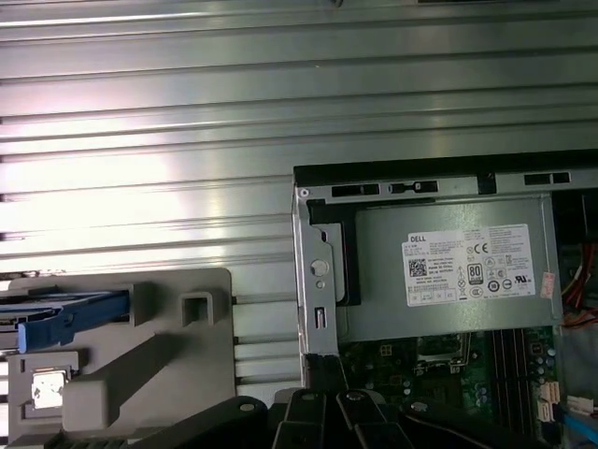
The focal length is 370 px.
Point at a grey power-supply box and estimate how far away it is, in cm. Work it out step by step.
Pixel: (448, 271)
Edges: (439, 200), (450, 332)
Span in the image = sqrt((450 - 439)^2 + (332 - 200)^2) = 132 px
Physical span: about 7.7 cm
Distance = focal length * physical span / span in the image = 370 * 7.7 / 132 = 21.6 cm
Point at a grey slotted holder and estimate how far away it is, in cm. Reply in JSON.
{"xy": [149, 365], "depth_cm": 31.2}
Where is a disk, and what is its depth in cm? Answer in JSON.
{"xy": [65, 313], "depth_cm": 23.7}
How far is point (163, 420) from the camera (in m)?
0.355
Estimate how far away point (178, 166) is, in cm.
37.5
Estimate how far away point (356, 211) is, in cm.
21.0
